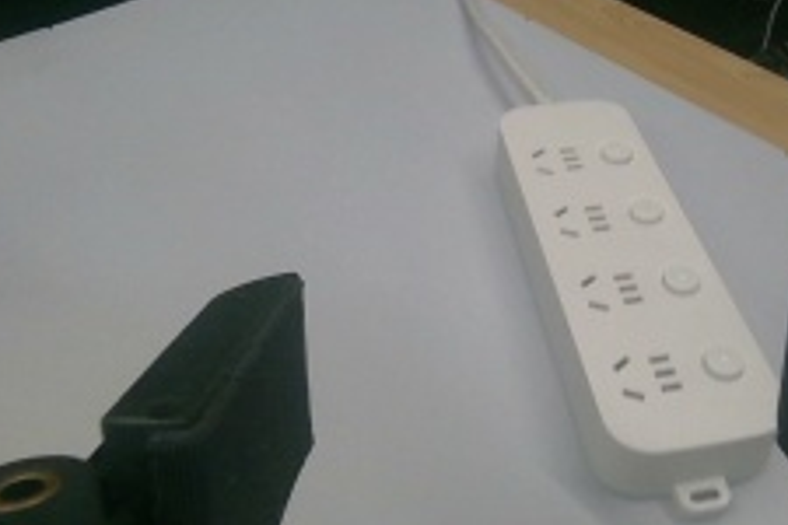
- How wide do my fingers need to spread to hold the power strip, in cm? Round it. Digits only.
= 7
